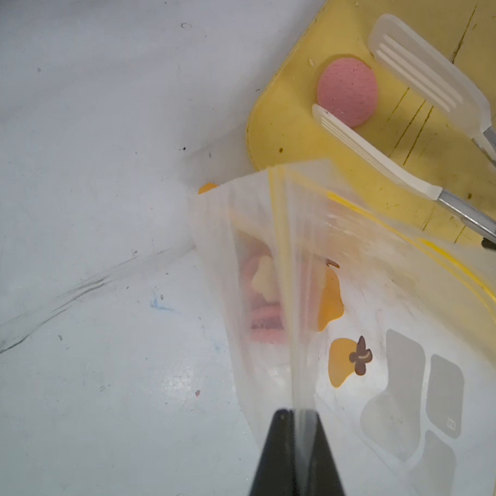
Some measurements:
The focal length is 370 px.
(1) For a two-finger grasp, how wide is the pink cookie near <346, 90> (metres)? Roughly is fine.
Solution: About 0.04 metres, judging by the image.
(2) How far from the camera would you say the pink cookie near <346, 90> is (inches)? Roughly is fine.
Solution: Looks like 10 inches.
